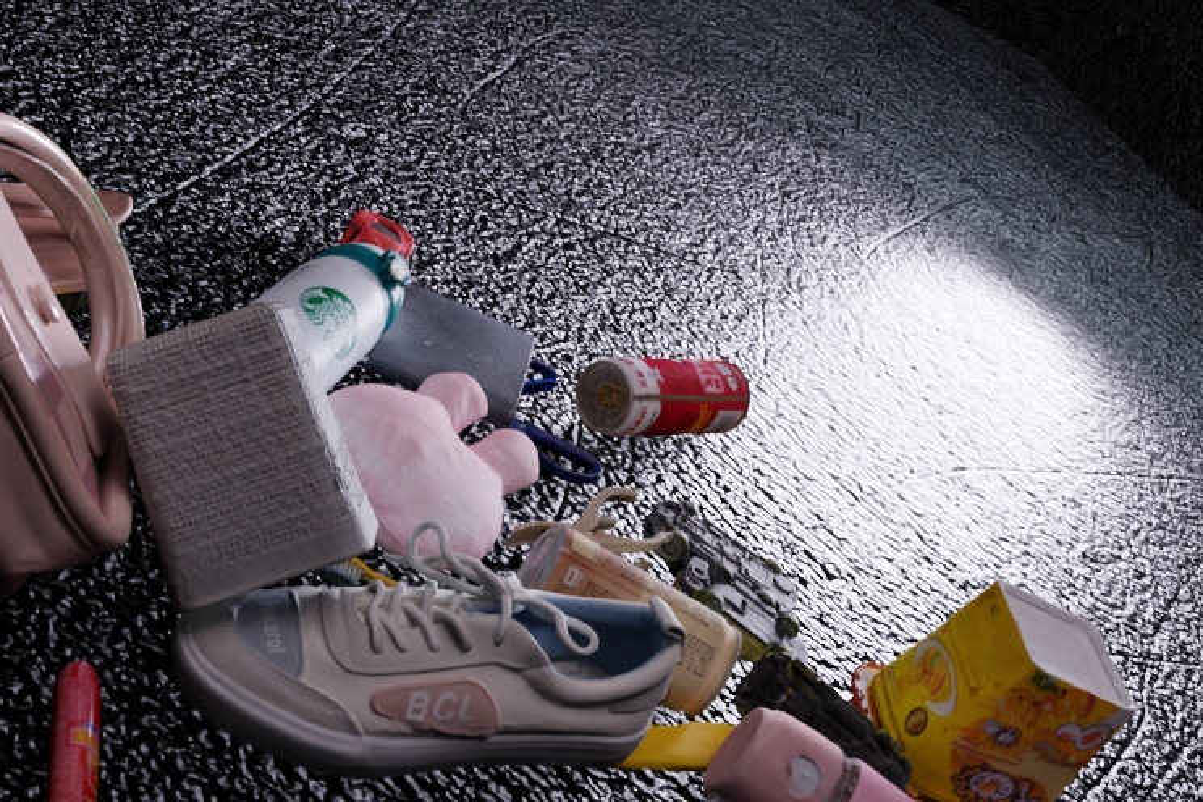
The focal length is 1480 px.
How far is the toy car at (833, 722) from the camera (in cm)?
82.2
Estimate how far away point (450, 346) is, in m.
0.935
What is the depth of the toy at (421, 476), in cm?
81.9
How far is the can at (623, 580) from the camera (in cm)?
79.2
